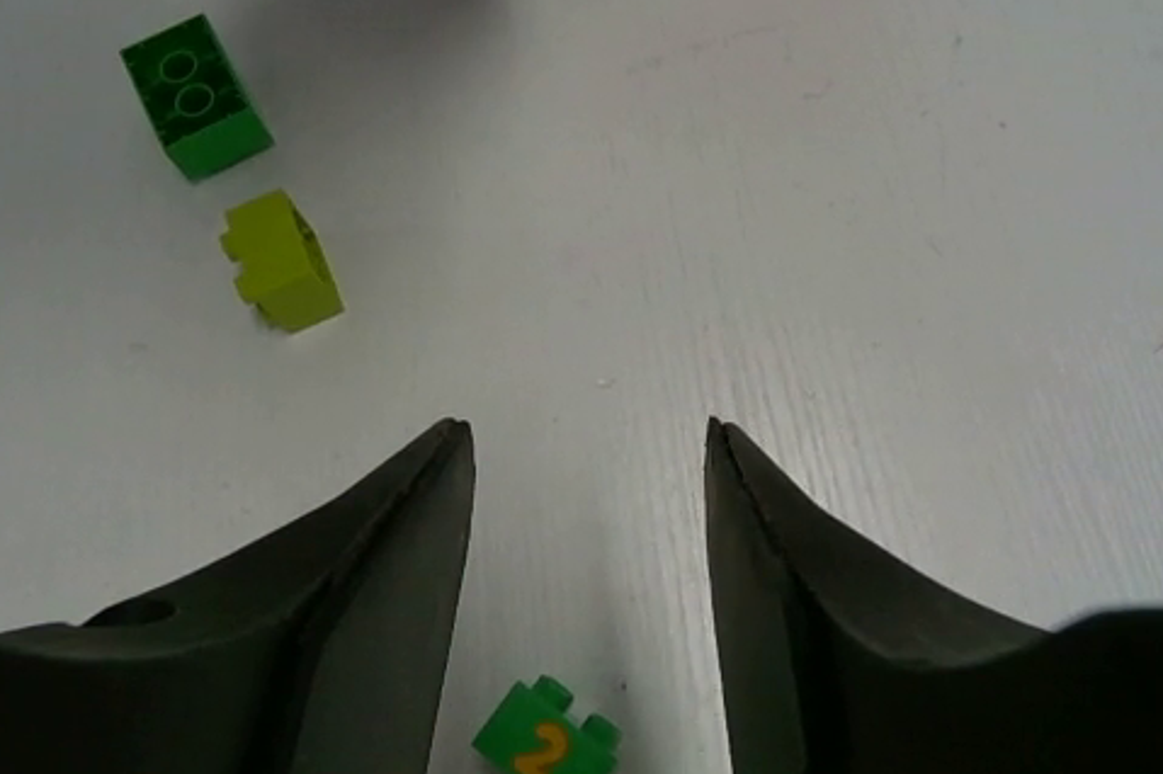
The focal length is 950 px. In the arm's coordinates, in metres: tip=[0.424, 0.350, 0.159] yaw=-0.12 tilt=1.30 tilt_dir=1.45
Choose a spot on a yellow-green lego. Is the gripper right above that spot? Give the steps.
Yellow-green lego: pixel (282, 277)
Where the gripper would land: (606, 586)
Offset right in the image ≈ -0.097 m
Offset up in the image ≈ 0.085 m
Image right, in the arm's axes = (cos(yaw), sin(yaw)) = (cos(-0.12), sin(-0.12)) = (0.993, -0.120)
Image up, in the arm's axes = (-sin(yaw), cos(yaw)) = (0.120, 0.993)
Move = offset right × image right + offset up × image up = -0.097 × (0.993, -0.120) + 0.085 × (0.120, 0.993) = (-0.086, 0.096) m
Goal = tip + move = (0.424, 0.350) + (-0.086, 0.096) = (0.338, 0.446) m
Length of the move = √((-0.086)² + 0.096²) = 0.129 m
Lined up (within 0.02 m)? 0.129 ≥ 0.02, so no
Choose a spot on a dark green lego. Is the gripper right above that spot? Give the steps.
Dark green lego: pixel (202, 117)
Where the gripper would land: (606, 586)
Offset right in the image ≈ -0.137 m
Offset up in the image ≈ 0.149 m
Image right, in the arm's axes = (cos(yaw), sin(yaw)) = (cos(-0.12), sin(-0.12)) = (0.993, -0.120)
Image up, in the arm's axes = (-sin(yaw), cos(yaw)) = (0.120, 0.993)
Move = offset right × image right + offset up × image up = -0.137 × (0.993, -0.120) + 0.149 × (0.120, 0.993) = (-0.118, 0.164) m
Goal = tip + move = (0.424, 0.350) + (-0.118, 0.164) = (0.306, 0.514) m
Length of the move = √((-0.118)² + 0.164²) = 0.202 m
Lined up (within 0.02 m)? 0.202 ≥ 0.02, so no
